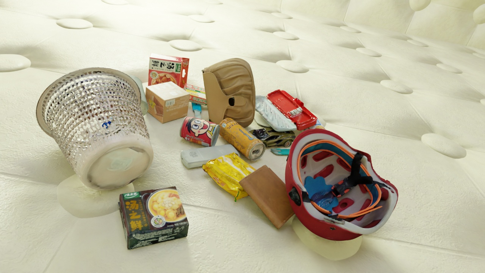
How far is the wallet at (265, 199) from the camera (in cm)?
78.0
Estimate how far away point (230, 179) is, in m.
0.80
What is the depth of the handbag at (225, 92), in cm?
100.6
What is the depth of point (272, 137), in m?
0.98
